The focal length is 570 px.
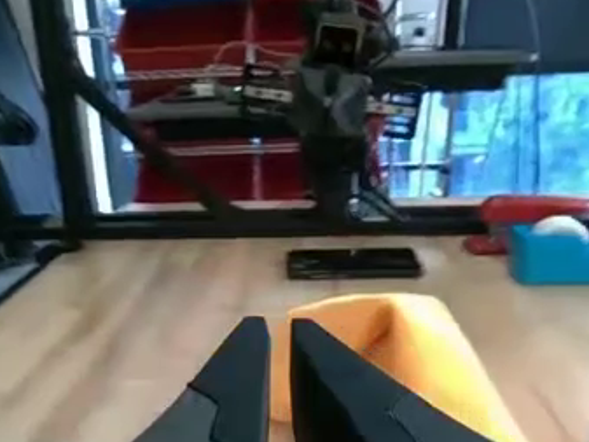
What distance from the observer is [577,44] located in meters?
3.80

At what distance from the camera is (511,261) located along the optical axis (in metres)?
0.64

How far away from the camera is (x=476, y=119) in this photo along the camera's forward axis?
374.2 centimetres

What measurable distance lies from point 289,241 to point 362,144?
0.16m

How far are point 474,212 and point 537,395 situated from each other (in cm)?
40.6

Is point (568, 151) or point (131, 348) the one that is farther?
point (568, 151)

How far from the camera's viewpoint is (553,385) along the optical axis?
43.4 cm

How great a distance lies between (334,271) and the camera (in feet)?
2.13

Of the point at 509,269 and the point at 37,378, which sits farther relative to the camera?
the point at 509,269

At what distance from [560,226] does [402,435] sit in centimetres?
60.3

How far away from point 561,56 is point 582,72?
16.2 centimetres

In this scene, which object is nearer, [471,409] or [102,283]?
[471,409]

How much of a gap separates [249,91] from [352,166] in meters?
0.19

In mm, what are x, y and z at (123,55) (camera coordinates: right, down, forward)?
(-967, -931, 3142)

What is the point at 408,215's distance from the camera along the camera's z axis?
79.1 centimetres

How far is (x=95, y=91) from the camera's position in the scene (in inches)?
29.13

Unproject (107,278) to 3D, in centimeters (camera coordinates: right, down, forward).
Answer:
(-22.1, 6.8, 64.8)

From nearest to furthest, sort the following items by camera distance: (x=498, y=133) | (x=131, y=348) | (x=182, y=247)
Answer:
1. (x=131, y=348)
2. (x=182, y=247)
3. (x=498, y=133)

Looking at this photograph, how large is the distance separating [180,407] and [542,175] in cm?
408.9

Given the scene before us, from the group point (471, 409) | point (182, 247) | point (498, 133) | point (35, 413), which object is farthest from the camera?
point (498, 133)

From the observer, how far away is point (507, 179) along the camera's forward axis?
3859 millimetres

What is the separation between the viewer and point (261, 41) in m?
3.18

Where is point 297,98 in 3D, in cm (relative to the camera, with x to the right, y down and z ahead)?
(0.2, -12.1, 57.5)
